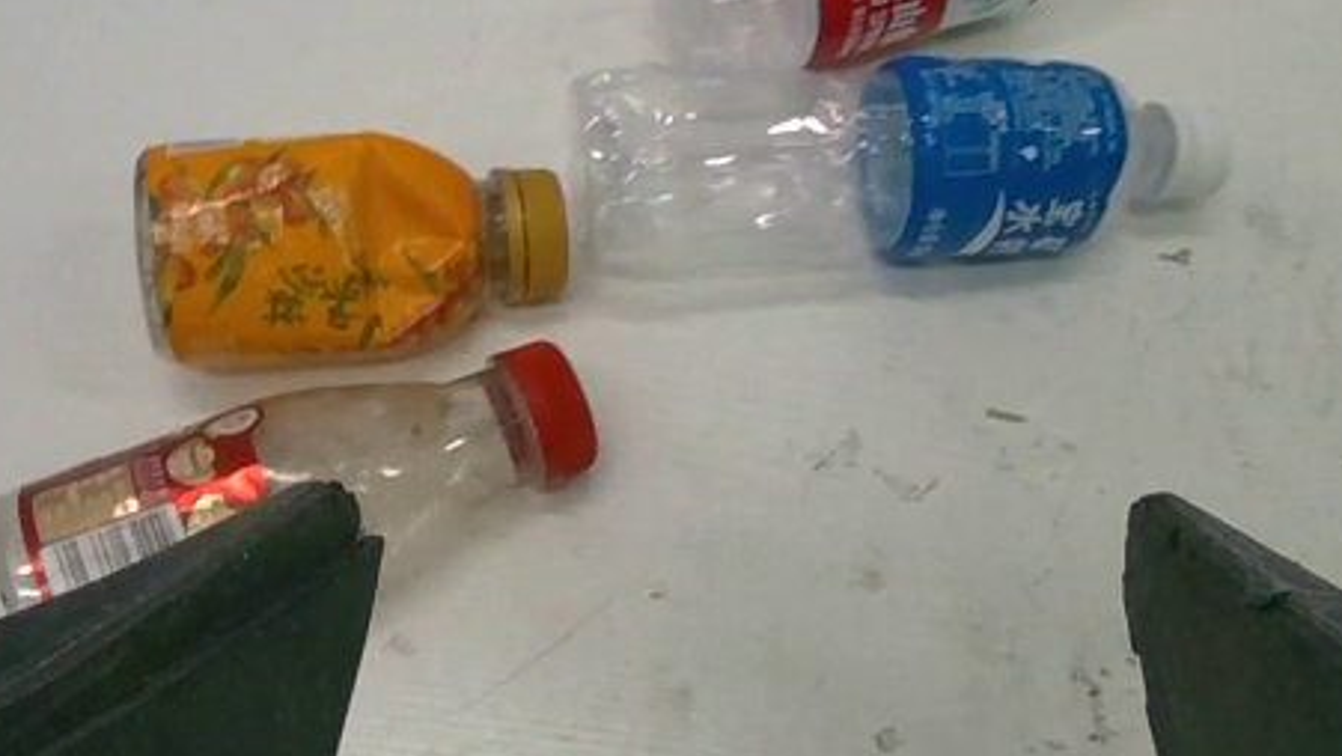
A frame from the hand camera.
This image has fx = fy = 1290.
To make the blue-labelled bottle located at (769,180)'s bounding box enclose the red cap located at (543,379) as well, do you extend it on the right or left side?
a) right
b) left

b) left

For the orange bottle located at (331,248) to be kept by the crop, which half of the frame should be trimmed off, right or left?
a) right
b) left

a) right

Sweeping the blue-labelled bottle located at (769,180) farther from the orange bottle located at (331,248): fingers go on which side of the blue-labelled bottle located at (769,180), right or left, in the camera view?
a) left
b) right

a) left

